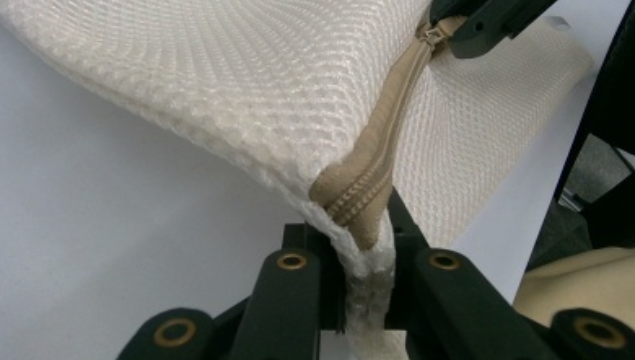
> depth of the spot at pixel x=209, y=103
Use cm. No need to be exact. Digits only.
8
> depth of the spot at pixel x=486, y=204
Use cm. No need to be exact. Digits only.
16
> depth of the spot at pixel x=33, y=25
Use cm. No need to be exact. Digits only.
9
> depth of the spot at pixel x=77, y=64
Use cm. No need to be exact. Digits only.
9
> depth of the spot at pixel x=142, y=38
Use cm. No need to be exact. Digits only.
11
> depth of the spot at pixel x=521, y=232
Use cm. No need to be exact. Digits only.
16
